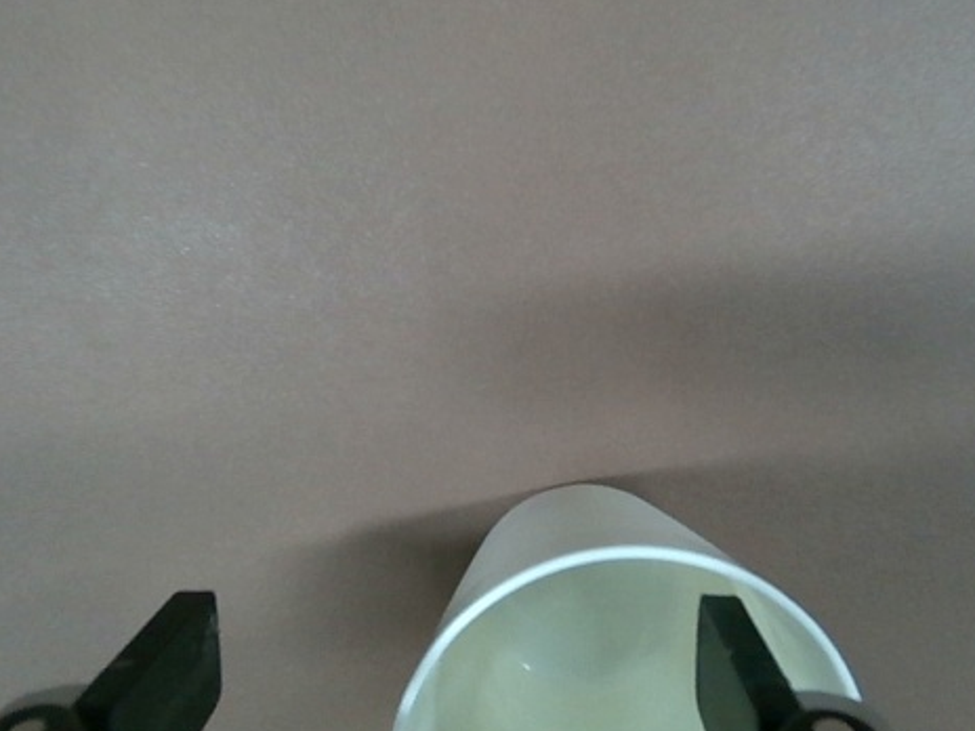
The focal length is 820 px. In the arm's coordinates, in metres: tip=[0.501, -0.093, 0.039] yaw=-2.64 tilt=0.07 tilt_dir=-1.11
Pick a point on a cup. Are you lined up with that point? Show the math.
Cup: at (566, 702)
Where the gripper would land: (469, 566)
Error right in the image ≈ 0.024 m
Error up in the image ≈ -0.031 m
Image right, in the arm's axes = (cos(yaw), sin(yaw)) = (cos(-2.64), sin(-2.64)) = (-0.877, -0.481)
Image up, in the arm's axes = (-sin(yaw), cos(yaw)) = (0.481, -0.877)
Move = error right × image right + error up × image up = 0.024 × (-0.877, -0.481) + (-0.031) × (0.481, -0.877) = (-0.036, 0.016) m
Target = tip + move = (0.501, -0.093) + (-0.036, 0.016) = (0.465, -0.077) m
Distance to move = √((-0.036)² + 0.016²) = 0.039 m
Lined up (within 0.02 m)? 0.039 ≥ 0.02, so no
